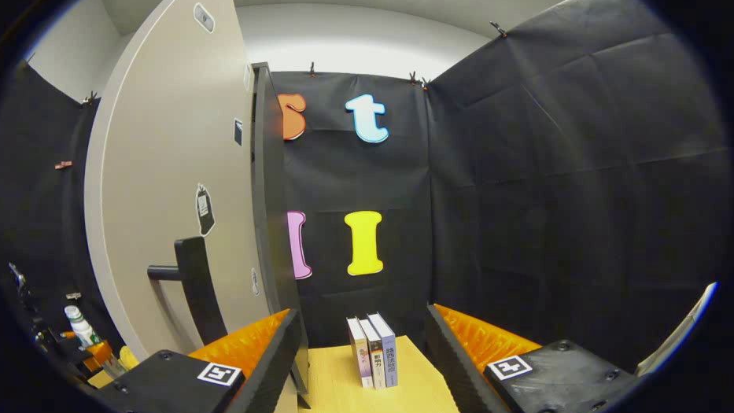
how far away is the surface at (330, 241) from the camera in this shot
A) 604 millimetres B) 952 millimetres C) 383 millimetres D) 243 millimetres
B) 952 millimetres
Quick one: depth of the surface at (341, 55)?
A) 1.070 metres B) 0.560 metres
A) 1.070 metres
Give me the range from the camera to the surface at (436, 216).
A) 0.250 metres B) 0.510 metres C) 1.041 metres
C) 1.041 metres
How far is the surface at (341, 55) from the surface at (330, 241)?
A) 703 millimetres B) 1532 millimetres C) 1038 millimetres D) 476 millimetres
C) 1038 millimetres
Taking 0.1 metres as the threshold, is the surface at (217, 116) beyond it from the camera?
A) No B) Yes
B) Yes
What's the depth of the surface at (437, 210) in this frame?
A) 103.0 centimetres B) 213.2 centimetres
A) 103.0 centimetres
